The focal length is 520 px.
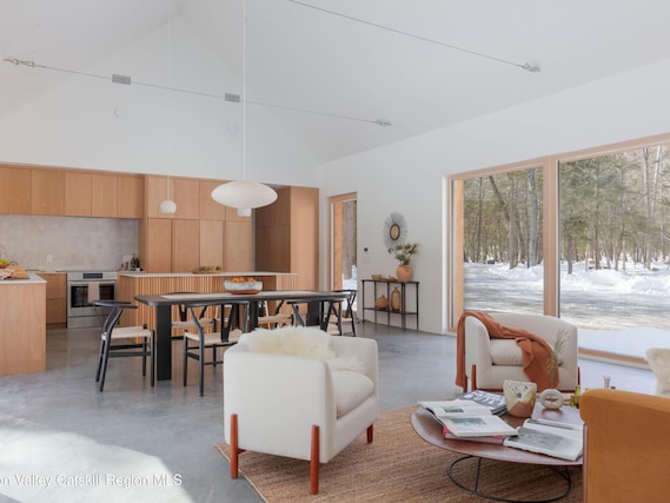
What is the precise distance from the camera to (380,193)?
8660 millimetres

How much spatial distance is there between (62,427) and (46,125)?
19.5ft

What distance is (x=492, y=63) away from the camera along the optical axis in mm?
5986

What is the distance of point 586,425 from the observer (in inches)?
68.4

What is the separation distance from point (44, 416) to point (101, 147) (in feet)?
18.5

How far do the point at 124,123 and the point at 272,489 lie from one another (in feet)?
24.3

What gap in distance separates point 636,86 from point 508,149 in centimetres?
162

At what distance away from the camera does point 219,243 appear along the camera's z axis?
31.0ft

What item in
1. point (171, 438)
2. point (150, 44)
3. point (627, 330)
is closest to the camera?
point (171, 438)

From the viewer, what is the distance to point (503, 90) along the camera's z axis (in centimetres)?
627

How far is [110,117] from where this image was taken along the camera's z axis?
8.29 meters

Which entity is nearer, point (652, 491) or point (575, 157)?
point (652, 491)

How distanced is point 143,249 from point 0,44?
4.30m

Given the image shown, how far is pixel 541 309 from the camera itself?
6248mm

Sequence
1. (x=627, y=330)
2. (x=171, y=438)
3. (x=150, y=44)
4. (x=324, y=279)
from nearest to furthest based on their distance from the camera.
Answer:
(x=171, y=438) → (x=627, y=330) → (x=150, y=44) → (x=324, y=279)

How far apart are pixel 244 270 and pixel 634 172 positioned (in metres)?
6.64

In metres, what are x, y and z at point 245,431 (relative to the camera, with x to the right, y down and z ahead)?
(-0.45, 0.92, 2.65)

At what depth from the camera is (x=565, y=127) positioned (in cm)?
588

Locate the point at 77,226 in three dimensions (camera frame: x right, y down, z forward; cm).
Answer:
(-443, -43, 899)

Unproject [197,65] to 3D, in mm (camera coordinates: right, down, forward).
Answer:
(-2374, -3207, 8998)

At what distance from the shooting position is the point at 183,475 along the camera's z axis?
2674 millimetres

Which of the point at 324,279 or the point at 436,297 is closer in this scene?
the point at 436,297
